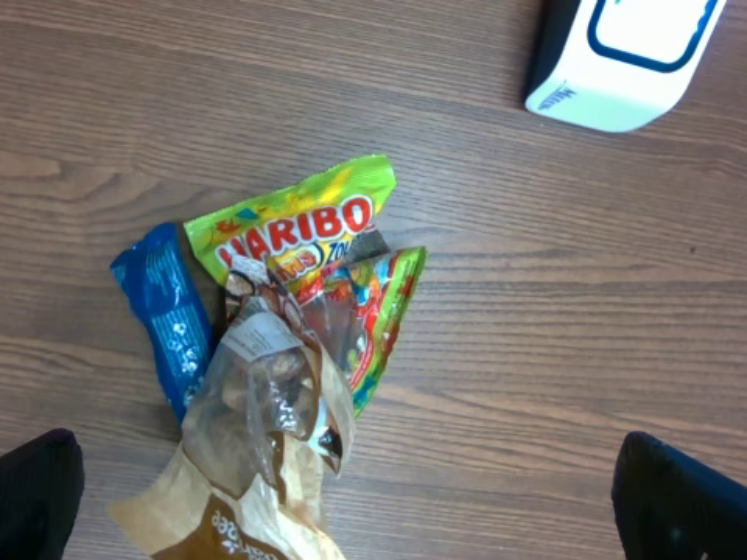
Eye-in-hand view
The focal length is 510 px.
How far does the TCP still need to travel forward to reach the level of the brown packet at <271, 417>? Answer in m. Around 0.133 m
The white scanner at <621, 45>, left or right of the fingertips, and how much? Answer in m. Right 0.174 m
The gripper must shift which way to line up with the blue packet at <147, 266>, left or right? Left
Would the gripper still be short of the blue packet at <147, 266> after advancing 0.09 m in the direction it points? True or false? True
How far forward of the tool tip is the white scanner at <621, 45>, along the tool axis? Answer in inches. Around 10.8 in
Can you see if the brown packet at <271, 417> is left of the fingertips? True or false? True
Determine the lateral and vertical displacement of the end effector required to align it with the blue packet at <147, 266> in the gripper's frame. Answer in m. Left 0.116 m, down 0.053 m
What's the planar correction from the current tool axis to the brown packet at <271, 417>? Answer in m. Left 0.036 m, down 0.106 m
